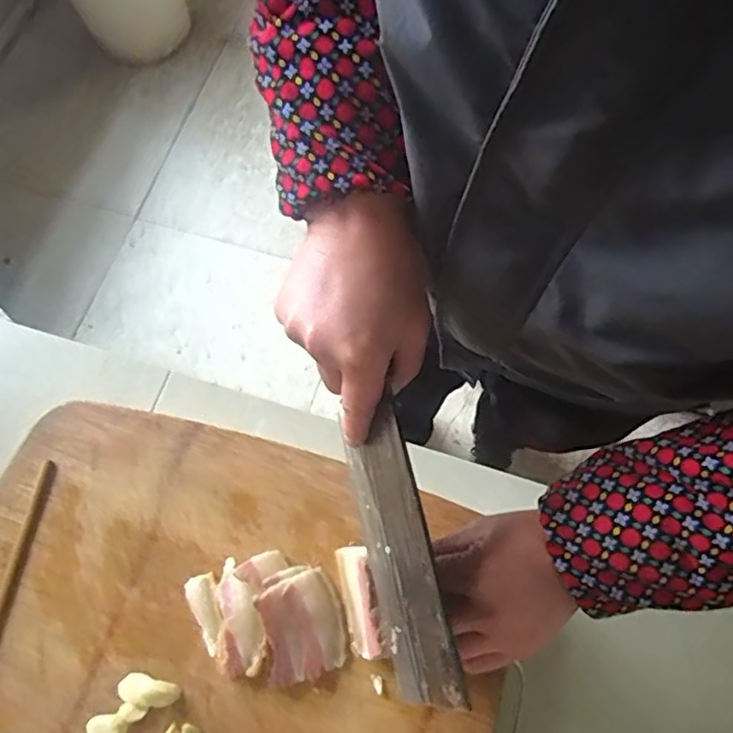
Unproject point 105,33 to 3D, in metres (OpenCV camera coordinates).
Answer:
(-0.620, -0.792, 1.546)

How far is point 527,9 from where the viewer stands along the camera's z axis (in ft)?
0.73

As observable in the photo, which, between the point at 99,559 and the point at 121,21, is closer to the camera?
the point at 99,559

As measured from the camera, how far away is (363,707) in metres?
0.45

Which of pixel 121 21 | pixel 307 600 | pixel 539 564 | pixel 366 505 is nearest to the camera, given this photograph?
pixel 539 564

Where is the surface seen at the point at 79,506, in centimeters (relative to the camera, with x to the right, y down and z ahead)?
(-23.2, 11.4, 51.9)

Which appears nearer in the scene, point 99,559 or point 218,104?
point 99,559

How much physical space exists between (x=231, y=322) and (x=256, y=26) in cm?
107.2

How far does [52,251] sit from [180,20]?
74.2 centimetres

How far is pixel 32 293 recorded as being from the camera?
1464mm

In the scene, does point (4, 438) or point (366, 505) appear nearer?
point (366, 505)

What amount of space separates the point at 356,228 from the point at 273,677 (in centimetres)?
32.3

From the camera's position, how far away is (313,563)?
49.3cm

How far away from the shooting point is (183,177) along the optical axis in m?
1.59

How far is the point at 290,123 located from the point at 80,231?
4.519ft

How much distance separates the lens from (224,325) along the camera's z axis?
4.642 ft

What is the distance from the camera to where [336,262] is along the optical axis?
348 millimetres

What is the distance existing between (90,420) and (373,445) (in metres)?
0.28

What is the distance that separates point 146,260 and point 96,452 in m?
1.07

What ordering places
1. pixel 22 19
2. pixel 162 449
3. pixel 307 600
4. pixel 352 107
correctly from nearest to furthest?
pixel 352 107 → pixel 307 600 → pixel 162 449 → pixel 22 19

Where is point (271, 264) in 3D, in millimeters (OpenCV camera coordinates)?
(-213, -230, 1442)

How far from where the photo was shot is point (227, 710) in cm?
46.0

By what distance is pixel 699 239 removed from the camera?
0.24 meters
